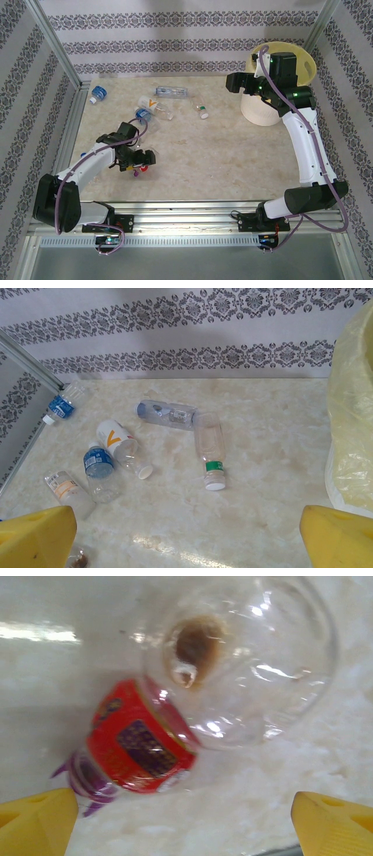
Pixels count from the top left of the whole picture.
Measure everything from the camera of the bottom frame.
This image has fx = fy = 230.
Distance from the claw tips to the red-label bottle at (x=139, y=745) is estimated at 3cm.
